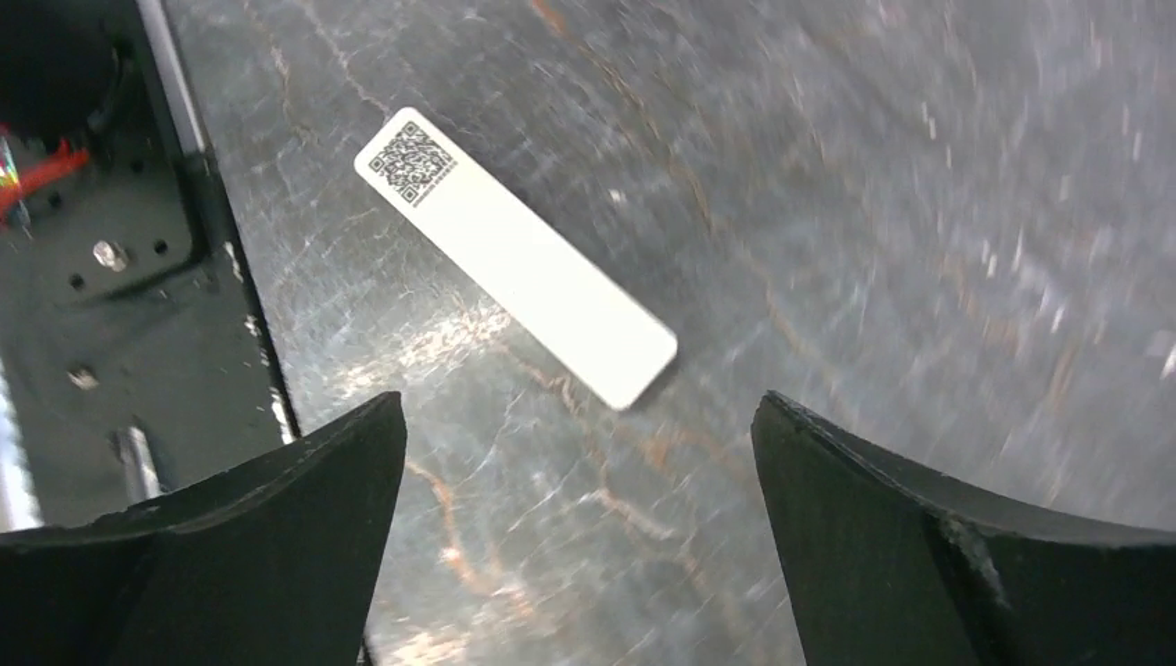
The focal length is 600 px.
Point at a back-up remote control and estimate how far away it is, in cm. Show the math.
Location: (513, 257)
Endpoints: (377, 135), (653, 380)
Span in the image = sqrt((653 - 377)^2 + (380 - 135)^2) = 369 px
Actual span: about 14.7 cm
Distance from the camera = focal length * actual span / span in the image = 600 * 14.7 / 369 = 23.9 cm
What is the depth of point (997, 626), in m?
0.062
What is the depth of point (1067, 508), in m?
0.222
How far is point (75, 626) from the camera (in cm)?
5.5
